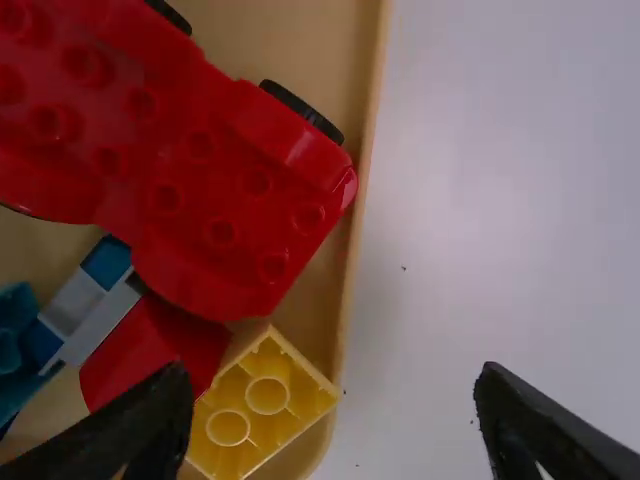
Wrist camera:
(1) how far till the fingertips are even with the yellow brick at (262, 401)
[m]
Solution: Estimated 0.013 m.
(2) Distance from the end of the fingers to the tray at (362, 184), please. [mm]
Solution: My estimate: 56 mm.
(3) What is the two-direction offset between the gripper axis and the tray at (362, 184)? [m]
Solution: It's 0.009 m to the right and 0.038 m up.
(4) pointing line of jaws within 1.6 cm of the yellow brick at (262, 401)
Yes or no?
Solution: No
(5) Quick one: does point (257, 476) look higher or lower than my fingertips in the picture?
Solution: In the picture, point (257, 476) appears lower than the fingertips.
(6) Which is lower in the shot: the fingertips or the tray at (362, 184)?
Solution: In the shot, the fingertips appear lower than the tray at (362, 184).
